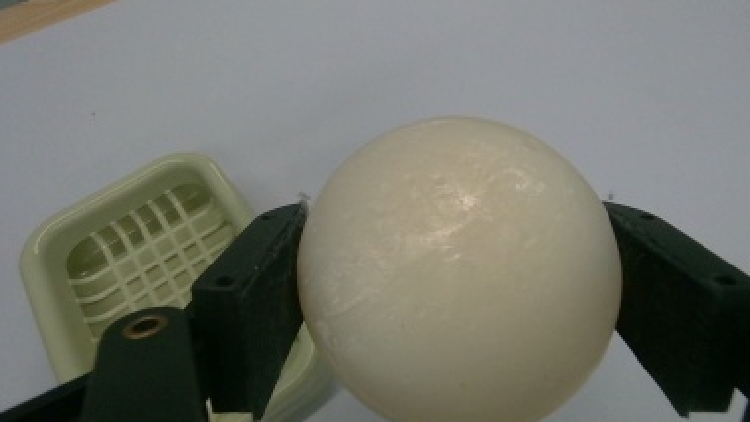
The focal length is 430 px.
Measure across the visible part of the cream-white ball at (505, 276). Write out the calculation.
Physical span: about 6.0 cm
Opposite edges: (299, 276), (620, 276)
Apparent span = 620 - 299 = 321 px
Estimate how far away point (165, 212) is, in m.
0.197
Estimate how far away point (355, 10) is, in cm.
28.5
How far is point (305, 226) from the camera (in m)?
0.087
